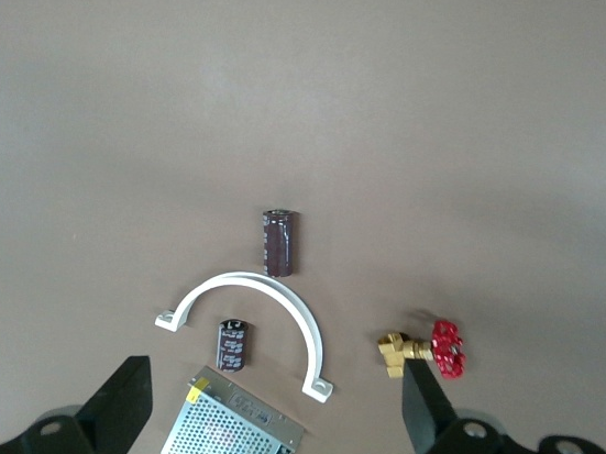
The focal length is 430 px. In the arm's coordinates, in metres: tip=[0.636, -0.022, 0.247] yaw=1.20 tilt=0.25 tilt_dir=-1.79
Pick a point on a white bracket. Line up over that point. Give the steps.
White bracket: pixel (172, 320)
Going straight down, the gripper lands at: (359, 251)
Error right in the image ~ -0.199 m
Error up in the image ~ -0.079 m
Image right, in the arm's axes = (cos(yaw), sin(yaw)) = (cos(1.20), sin(1.20)) = (0.362, 0.932)
Image up, in the arm's axes = (-sin(yaw), cos(yaw)) = (-0.932, 0.362)
Move = error right * image right + error up * image up = -0.199 * (0.362, 0.932) + (-0.079) * (-0.932, 0.362) = (0.002, -0.214) m
Target = tip + move = (0.636, -0.022) + (0.002, -0.214) = (0.638, -0.236) m
Distance to move = sqrt(0.002**2 + (-0.214)**2) = 0.214 m
Lined up to begin with (within 0.02 m)? 0.214 >= 0.02, so no
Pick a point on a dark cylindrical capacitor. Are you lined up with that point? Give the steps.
Dark cylindrical capacitor: pixel (276, 220)
Going straight down, the gripper lands at: (359, 251)
Error right in the image ~ -0.074 m
Error up in the image ~ 0.032 m
Image right, in the arm's axes = (cos(yaw), sin(yaw)) = (cos(1.20), sin(1.20)) = (0.362, 0.932)
Image up, in the arm's axes = (-sin(yaw), cos(yaw)) = (-0.932, 0.362)
Move = error right * image right + error up * image up = -0.074 * (0.362, 0.932) + 0.032 * (-0.932, 0.362) = (-0.057, -0.057) m
Target = tip + move = (0.636, -0.022) + (-0.057, -0.057) = (0.579, -0.079) m
Distance to move = sqrt((-0.057)**2 + (-0.057)**2) = 0.081 m
Lined up (within 0.02 m)? 0.081 >= 0.02, so no
